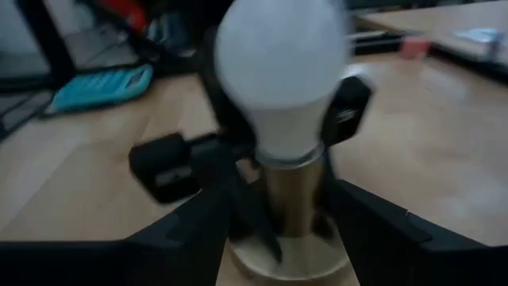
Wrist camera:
What is the current distance between the fingertips and the bulb at (282, 75) in cm? Roughly is fine. Digits only.
Answer:
5
